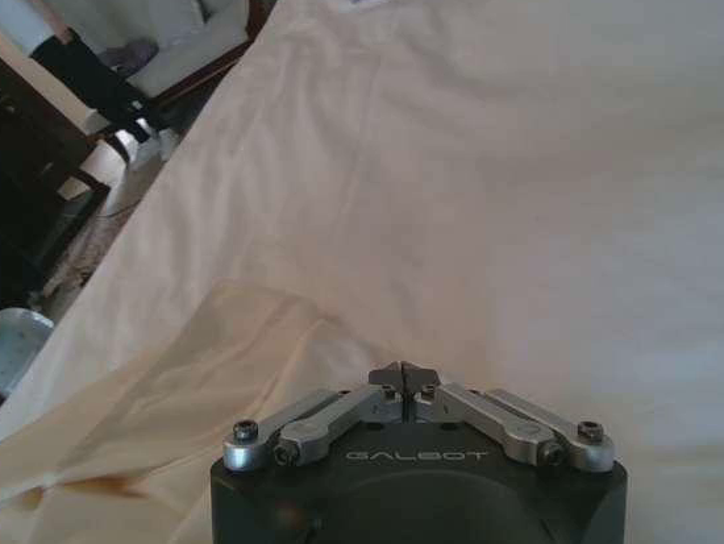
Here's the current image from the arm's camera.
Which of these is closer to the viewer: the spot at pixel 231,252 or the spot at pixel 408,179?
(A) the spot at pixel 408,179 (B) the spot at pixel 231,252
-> (A) the spot at pixel 408,179
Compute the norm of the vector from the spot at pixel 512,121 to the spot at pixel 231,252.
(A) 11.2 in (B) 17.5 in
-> (A) 11.2 in
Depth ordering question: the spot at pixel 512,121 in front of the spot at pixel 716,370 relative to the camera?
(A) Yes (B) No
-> (B) No
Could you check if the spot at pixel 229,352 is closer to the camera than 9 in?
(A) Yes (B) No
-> (B) No
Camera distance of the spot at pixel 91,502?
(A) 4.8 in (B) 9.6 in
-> (B) 9.6 in
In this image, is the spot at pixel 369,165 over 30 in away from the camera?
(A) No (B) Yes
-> (A) No
